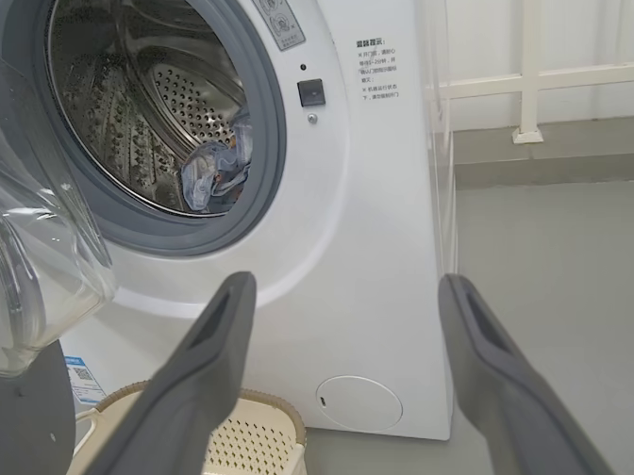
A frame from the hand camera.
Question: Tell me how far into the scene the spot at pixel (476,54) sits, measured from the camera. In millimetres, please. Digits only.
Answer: 1046

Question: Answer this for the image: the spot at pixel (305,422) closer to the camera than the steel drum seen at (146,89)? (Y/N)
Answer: Y

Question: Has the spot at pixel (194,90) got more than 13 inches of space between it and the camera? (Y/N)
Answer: Y

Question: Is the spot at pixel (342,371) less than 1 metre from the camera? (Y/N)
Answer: Y

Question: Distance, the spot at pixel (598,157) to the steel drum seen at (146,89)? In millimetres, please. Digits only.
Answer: 1025

